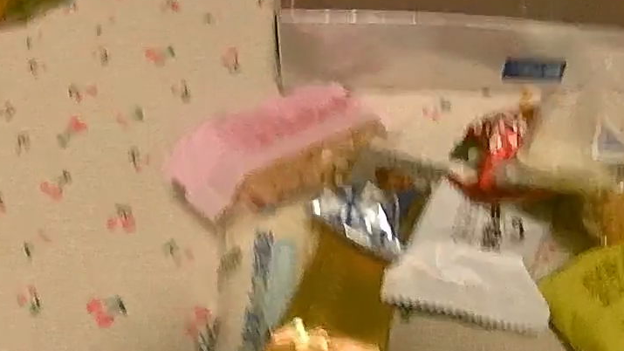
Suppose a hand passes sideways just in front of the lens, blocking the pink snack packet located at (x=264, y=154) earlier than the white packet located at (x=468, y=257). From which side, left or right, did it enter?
left
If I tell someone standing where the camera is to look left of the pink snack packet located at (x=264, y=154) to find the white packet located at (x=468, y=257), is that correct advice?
no
